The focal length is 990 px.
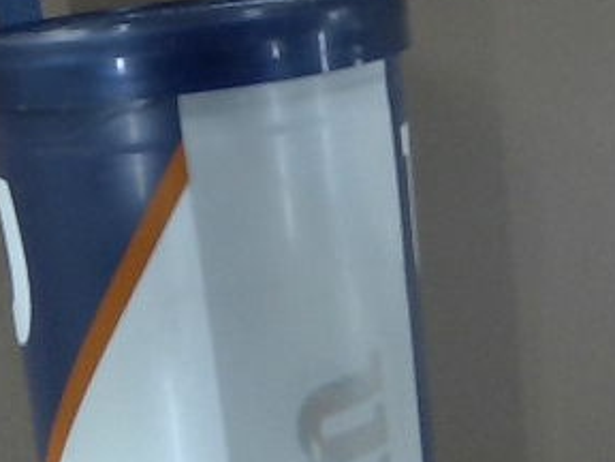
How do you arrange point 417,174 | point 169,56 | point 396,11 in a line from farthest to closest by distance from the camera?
point 417,174 → point 396,11 → point 169,56

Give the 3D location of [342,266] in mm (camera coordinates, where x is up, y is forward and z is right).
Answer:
(-5, 153, 5)

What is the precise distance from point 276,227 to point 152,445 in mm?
39

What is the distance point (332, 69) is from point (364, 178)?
0.060 ft

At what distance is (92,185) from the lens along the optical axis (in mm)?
144

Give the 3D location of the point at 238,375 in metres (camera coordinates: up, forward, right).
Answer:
(-0.022, 0.151, -0.011)

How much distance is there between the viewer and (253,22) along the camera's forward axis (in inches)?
5.44

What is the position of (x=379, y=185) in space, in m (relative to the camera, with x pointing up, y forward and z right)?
(0.007, 0.158, 0.011)

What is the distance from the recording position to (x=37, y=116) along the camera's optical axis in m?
0.14

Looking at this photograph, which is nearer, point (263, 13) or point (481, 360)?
point (263, 13)

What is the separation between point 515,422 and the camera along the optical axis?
244 millimetres

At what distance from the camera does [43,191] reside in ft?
0.48

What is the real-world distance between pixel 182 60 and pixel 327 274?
4.0 centimetres

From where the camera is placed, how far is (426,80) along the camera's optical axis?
0.22 m

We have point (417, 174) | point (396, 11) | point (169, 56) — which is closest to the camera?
point (169, 56)

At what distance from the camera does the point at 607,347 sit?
243 millimetres

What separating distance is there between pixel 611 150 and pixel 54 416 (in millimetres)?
139

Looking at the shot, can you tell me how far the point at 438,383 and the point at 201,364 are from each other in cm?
10.0

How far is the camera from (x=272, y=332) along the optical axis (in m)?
0.15

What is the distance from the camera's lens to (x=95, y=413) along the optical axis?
6.13 inches

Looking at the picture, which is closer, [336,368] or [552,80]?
[336,368]

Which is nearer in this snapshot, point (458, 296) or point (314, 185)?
point (314, 185)

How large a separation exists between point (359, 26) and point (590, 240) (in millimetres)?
109
